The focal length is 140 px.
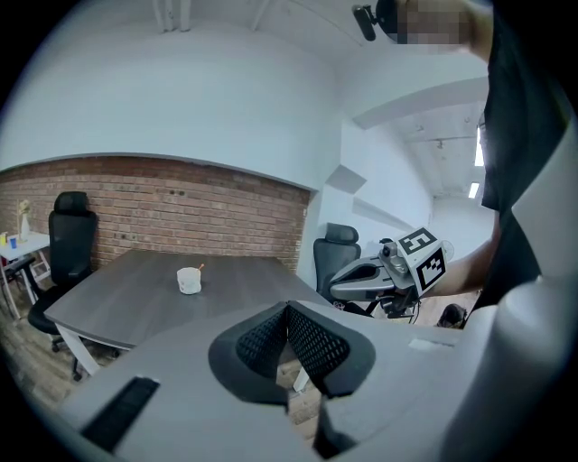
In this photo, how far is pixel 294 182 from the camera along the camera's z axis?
1.02 m

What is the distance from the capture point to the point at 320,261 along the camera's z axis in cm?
101.8

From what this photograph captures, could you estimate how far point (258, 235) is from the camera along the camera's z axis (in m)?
1.09

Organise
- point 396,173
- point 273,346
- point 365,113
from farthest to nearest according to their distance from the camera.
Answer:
point 396,173
point 365,113
point 273,346

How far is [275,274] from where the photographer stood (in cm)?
83.8

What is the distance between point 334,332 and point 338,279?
0.19 metres

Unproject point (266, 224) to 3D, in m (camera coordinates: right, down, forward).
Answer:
(-0.185, -0.053, 1.106)

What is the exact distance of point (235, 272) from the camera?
76.7 centimetres

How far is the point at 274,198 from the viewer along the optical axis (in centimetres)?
109.9

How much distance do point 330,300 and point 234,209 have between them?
1.03 m

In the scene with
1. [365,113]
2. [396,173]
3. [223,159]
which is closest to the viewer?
[223,159]

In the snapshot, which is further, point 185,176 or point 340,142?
point 340,142

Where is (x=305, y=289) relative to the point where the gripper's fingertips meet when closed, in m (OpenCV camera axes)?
(0.081, 0.270, 0.604)

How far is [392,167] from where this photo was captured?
168.8 centimetres

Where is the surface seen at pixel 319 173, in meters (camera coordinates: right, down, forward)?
(0.255, -0.490, 1.105)

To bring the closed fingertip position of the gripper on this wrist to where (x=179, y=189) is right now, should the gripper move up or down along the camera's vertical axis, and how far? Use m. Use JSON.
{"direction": "up", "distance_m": 0.334}

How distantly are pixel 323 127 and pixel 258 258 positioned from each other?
1.30 metres

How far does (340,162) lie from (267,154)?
0.54m

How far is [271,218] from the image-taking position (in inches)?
43.99

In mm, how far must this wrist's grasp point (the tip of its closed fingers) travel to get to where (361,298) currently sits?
158

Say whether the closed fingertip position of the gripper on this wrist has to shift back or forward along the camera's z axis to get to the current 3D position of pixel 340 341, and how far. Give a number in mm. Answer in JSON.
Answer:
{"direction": "back", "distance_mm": 58}

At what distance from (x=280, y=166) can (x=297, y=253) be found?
78.4 cm

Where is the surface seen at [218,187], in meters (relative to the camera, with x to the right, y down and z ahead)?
(-0.512, -0.313, 0.891)

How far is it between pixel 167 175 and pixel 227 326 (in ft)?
3.26

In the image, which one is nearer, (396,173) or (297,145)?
(297,145)

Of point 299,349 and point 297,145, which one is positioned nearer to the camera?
point 299,349

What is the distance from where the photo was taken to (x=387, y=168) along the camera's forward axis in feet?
5.33
